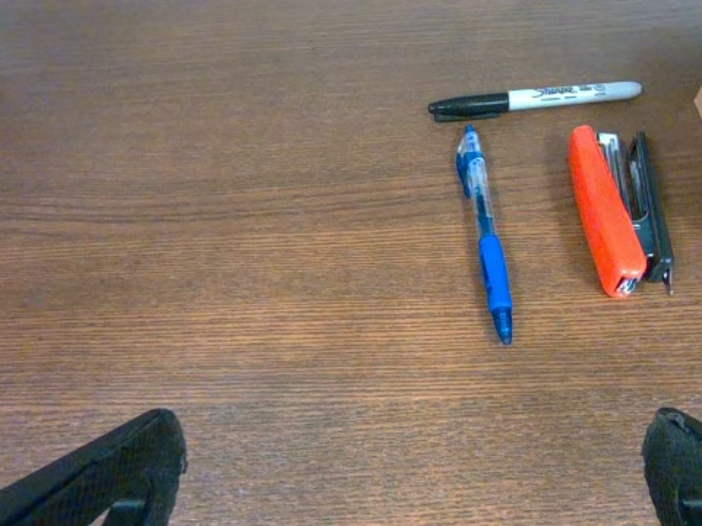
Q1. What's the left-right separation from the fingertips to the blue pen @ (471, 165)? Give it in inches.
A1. Right 1.2 in

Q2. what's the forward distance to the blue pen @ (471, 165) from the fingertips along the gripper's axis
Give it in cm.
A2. 19.8 cm

